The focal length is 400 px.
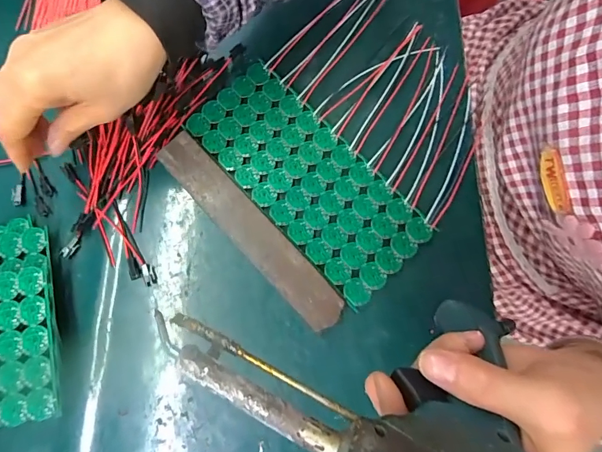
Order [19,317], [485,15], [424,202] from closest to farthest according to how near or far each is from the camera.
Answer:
[19,317]
[424,202]
[485,15]

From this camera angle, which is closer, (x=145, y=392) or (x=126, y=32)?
(x=126, y=32)

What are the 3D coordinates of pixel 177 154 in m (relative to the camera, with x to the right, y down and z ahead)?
(-0.107, -0.063, 0.334)

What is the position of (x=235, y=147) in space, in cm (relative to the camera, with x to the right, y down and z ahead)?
(-5.9, -7.1, 34.9)

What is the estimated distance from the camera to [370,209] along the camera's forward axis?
350mm

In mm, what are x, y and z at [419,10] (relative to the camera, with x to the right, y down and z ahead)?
(115, -212, 389)

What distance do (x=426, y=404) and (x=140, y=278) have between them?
232 millimetres

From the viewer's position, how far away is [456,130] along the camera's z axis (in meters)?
0.371

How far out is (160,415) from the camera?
0.323 meters

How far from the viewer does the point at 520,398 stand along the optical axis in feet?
0.682

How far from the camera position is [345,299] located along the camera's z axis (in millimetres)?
337

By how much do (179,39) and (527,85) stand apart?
233 mm

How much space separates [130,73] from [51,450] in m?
0.295

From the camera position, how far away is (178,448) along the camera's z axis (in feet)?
1.049

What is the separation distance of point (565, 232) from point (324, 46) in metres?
0.243

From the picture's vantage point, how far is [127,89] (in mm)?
232

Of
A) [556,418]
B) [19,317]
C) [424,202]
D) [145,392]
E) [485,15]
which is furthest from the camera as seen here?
[485,15]

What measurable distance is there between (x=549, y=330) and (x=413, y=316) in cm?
22.2

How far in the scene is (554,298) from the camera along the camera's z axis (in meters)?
0.422

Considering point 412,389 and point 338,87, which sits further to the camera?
point 338,87

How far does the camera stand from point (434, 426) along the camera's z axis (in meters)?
0.200

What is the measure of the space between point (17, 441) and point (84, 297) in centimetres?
11.6

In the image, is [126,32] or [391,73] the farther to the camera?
[391,73]
